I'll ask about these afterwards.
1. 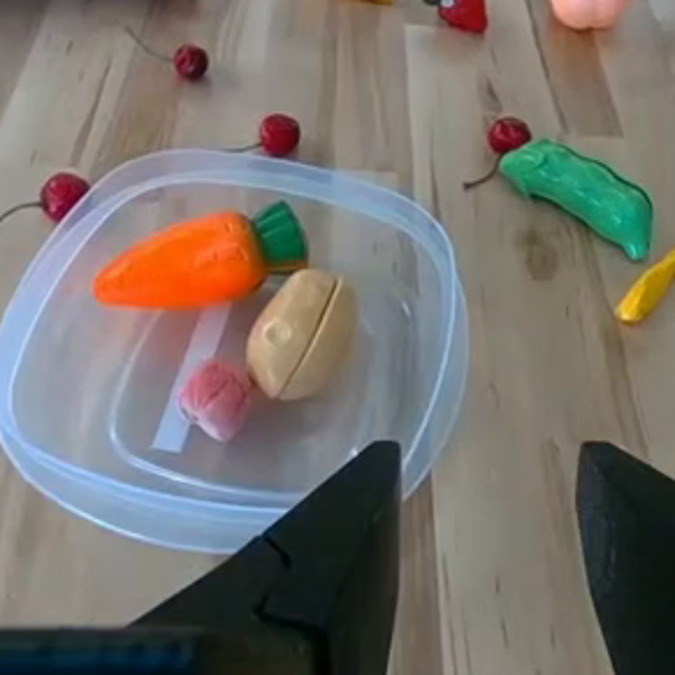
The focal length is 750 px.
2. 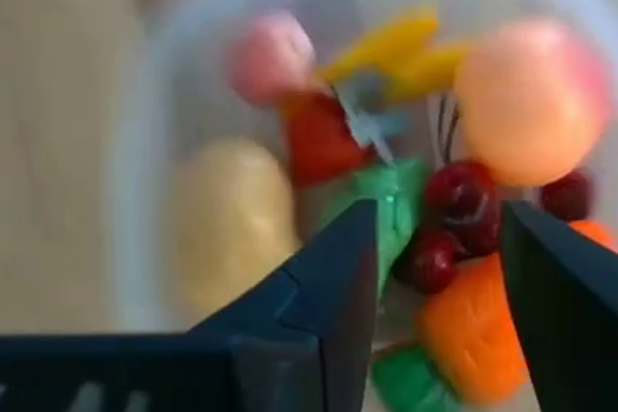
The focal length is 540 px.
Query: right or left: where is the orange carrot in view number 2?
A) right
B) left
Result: A
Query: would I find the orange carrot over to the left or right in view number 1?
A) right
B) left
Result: B
